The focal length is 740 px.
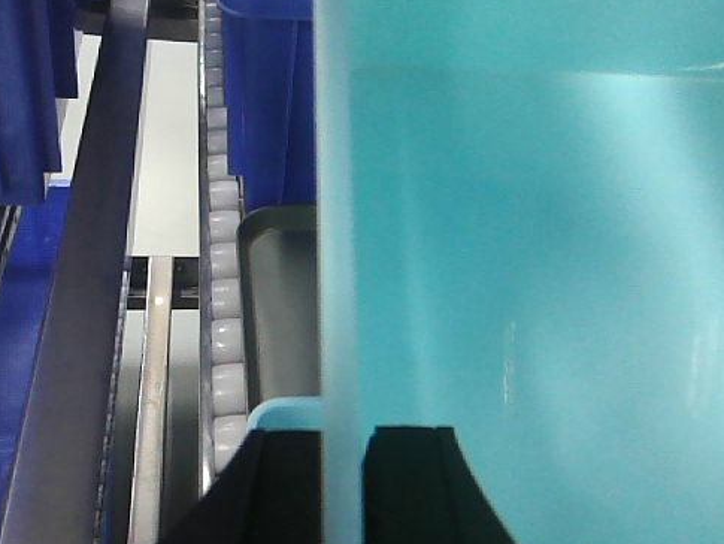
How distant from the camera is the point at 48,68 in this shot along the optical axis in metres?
0.46

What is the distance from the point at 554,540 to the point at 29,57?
399mm

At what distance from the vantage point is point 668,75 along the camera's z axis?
0.24 metres

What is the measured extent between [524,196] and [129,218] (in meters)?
0.32

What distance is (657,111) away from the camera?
23.9 cm

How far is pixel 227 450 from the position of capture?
16.54 inches

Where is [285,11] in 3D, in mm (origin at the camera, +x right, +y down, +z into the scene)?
(-43, -147, 413)

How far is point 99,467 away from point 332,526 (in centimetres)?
29.3

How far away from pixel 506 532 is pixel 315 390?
1.179ft

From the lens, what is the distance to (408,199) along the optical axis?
226mm

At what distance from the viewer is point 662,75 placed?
9.65 inches

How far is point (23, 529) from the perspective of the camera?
1.062 feet

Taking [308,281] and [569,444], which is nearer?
[569,444]

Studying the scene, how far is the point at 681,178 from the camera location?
227mm

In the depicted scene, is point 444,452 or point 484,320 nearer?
point 444,452

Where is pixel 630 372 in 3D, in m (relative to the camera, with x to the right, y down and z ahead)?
(0.077, 0.029, 0.217)

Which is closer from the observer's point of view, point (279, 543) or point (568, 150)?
point (279, 543)
